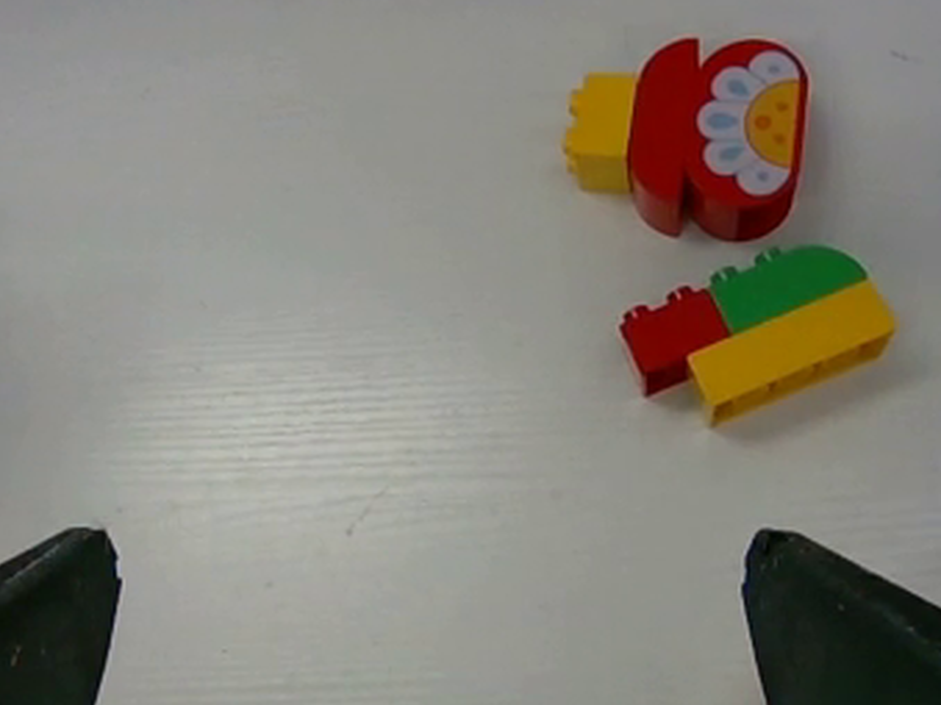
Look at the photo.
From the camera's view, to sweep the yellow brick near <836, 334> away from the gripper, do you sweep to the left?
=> no
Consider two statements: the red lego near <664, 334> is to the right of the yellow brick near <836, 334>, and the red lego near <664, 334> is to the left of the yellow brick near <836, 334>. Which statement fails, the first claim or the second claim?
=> the first claim
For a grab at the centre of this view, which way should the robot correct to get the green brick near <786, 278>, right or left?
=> right
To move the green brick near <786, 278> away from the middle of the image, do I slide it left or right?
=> right
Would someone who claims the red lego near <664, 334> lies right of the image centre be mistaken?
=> no
